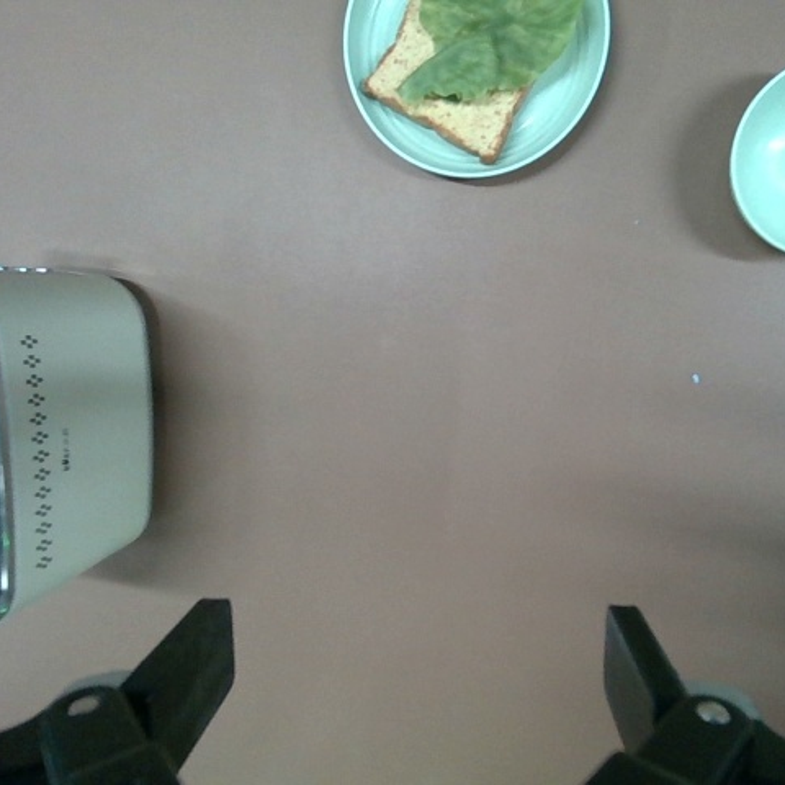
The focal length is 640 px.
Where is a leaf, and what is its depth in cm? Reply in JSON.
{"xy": [496, 44], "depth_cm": 45.6}
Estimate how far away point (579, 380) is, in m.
0.519
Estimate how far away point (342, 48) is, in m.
0.504
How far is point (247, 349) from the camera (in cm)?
55.4
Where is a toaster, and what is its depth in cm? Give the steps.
Location: (41, 409)
Edges: (41, 269), (41, 594)
Apparent size = 594 - 269 = 325 px
Actual size ≈ 23.9 cm
Distance = focal length · actual size / apparent size = 640 · 23.9 / 325 = 47.1 cm
